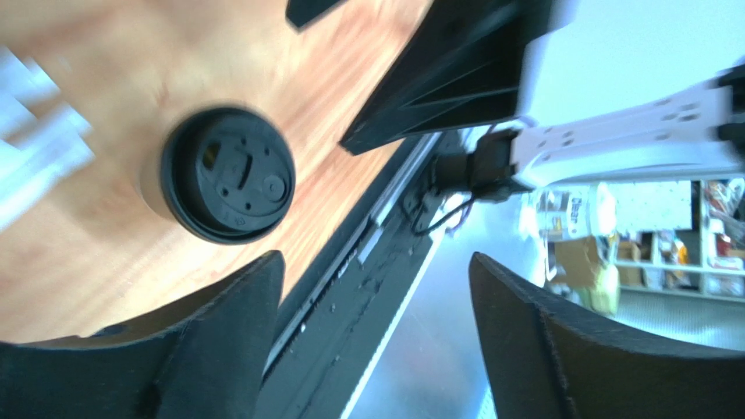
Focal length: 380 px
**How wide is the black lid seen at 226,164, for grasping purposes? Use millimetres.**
83 millimetres

